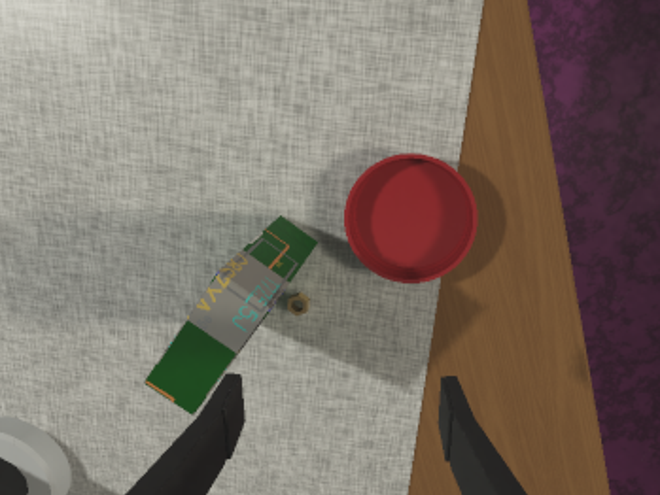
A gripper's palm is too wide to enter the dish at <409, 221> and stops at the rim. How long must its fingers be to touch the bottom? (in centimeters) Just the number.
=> 1.3
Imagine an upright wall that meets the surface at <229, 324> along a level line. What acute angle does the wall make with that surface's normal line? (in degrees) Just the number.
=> 0
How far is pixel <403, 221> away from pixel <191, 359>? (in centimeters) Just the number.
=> 14.4
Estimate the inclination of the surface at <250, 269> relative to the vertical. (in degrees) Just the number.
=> 0
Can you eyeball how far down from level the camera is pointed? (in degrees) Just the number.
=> 70
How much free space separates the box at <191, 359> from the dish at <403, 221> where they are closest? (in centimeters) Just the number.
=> 2.2
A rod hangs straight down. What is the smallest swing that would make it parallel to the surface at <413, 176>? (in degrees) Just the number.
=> 90
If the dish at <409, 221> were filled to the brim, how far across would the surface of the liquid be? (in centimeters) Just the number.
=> 7.2
